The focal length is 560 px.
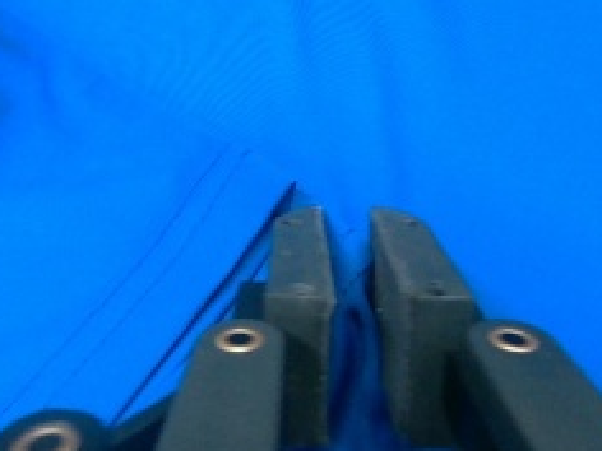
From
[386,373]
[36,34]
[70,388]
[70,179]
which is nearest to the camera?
[386,373]

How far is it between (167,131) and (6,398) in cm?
6.6

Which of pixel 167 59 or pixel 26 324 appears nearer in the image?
pixel 26 324

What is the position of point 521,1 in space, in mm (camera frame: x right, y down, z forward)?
(59, -60, 148)

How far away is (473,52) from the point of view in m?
0.14

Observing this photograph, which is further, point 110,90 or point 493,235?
point 110,90

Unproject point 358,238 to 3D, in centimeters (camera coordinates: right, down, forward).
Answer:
(1.1, 0.2, 10.2)

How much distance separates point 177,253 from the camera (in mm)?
117

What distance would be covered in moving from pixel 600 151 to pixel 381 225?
0.07 m

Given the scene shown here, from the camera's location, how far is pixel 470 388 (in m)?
0.07

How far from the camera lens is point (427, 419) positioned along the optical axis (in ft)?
0.25

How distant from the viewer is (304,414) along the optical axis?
0.08 meters

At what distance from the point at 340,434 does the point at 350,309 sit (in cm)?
2.0

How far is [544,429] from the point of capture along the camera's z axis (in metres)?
0.05

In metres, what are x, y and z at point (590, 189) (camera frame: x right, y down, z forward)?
(0.064, -0.008, 0.122)

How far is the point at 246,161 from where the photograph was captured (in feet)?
0.38

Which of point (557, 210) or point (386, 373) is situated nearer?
point (386, 373)

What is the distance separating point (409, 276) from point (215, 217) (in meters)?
0.05

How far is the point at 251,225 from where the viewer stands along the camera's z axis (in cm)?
10.8

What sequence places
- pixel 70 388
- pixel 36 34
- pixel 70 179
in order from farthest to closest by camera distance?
pixel 36 34, pixel 70 179, pixel 70 388

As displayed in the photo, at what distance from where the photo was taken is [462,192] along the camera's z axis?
123mm

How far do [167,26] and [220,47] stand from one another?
17 millimetres

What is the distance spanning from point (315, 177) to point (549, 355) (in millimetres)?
72
